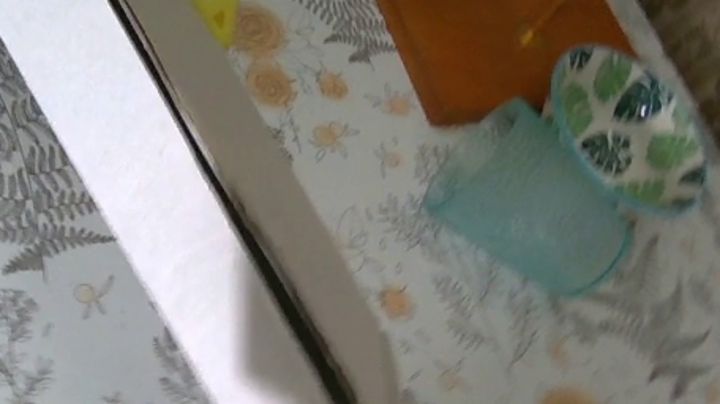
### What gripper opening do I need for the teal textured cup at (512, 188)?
2.6in.

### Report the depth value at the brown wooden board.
16.2in.

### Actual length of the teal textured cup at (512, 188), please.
4.5in.

